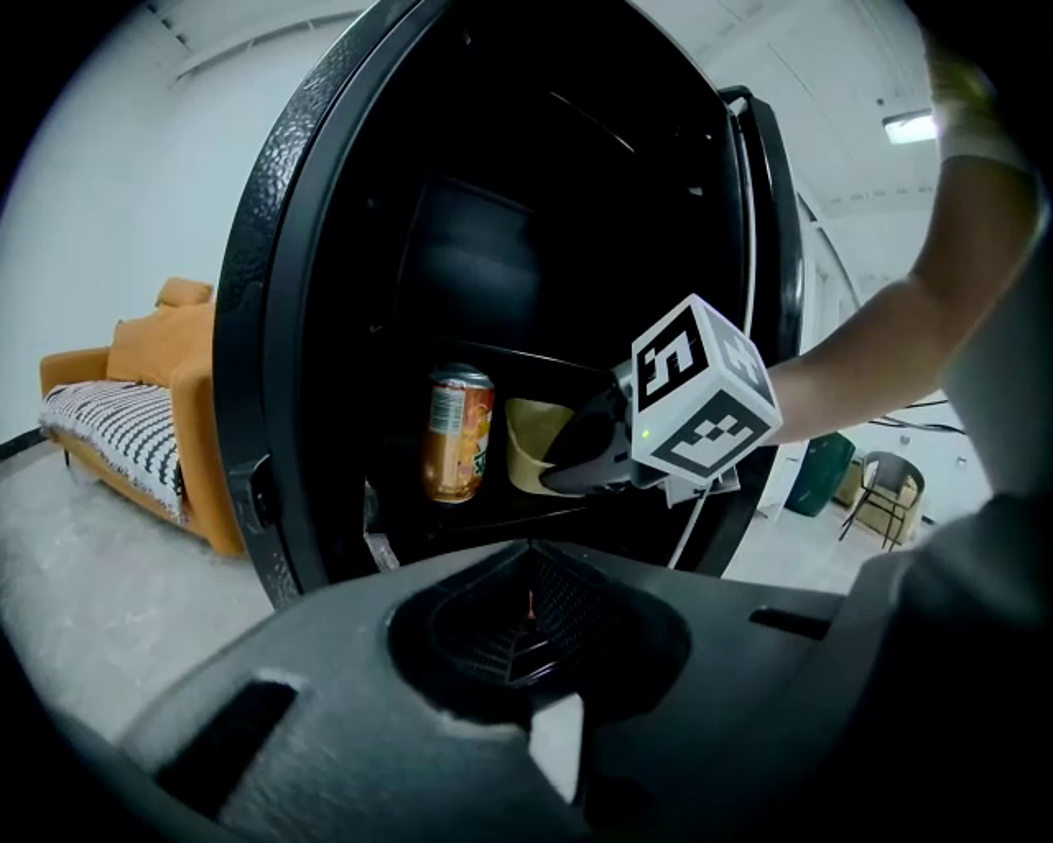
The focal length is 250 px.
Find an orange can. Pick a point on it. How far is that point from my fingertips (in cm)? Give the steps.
Where the fingertips would meet: pixel (542, 534), depth ≈ 11.0 cm
Orange can: pixel (463, 394), depth ≈ 19.2 cm
Forward = object depth − fingertip depth = 19.2 − 11.0 = 8.2 cm
Right of the fingertips ≈ -5.7 cm
Down from the fingertips ≈ -7.4 cm
Distance = √(forward² + right² + down²) = √(8.2² + (-5.7)² + (-7.4)²) = 12.4 cm
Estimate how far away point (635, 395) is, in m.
0.149
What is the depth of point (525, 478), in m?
0.264
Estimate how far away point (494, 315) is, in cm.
38.7
